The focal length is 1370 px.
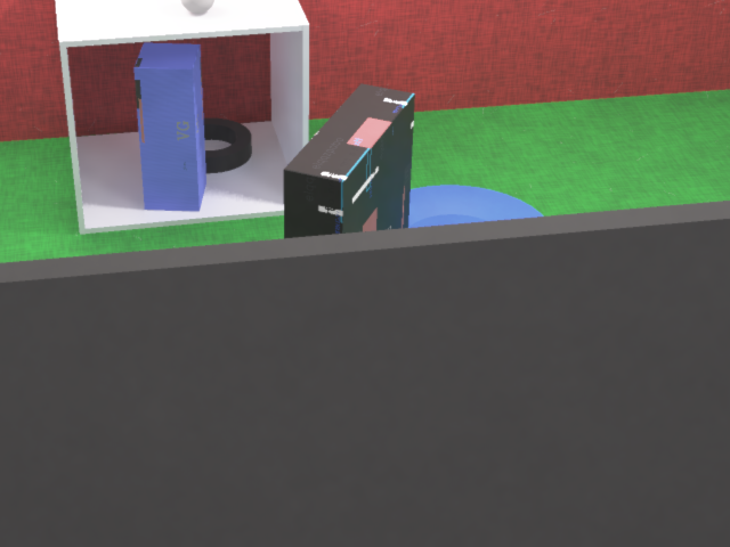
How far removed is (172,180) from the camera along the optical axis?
5.561ft

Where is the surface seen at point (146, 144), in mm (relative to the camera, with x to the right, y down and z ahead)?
(-267, -158, 1668)

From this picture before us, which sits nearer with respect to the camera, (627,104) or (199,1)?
(199,1)

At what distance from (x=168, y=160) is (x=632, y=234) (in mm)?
974

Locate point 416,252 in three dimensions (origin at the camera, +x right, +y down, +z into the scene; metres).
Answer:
(0.029, -0.012, 0.774)

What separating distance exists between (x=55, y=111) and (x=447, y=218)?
56.9 cm

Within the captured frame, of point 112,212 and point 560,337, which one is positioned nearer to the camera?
point 560,337

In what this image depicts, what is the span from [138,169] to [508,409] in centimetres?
105.5

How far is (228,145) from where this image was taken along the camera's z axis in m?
1.869

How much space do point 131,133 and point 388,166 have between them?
63.1cm

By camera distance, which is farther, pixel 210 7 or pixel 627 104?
pixel 627 104

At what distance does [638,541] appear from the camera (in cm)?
94.4

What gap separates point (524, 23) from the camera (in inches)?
76.35

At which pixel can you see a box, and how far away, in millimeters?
(171, 125), 1653 millimeters

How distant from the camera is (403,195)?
1.444 metres

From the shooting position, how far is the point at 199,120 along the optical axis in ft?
5.526

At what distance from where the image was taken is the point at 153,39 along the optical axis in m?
1.564

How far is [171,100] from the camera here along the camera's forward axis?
5.363ft
